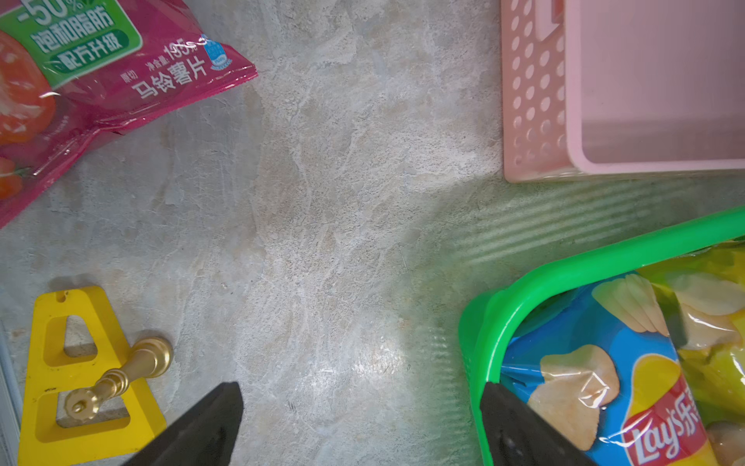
the yellow stand at 102,439 vertical displacement from TCP boresight, wrist camera (mm; count up as positive): -127
the magenta bag at 104,63 vertical displacement from TCP boresight, wrist camera (mm; count up as positive): 106
the pink basket at 624,89 vertical displacement from TCP boresight, wrist camera (mm; use signs: + is up): 97
fingertips to the yellow stand at 102,439 along approach axis (mm): 51
gripper lateral delta to the green basket at 495,313 (mm; positive means right): 74
axial distance tip to the brass fitting at 151,356 (mm): 79
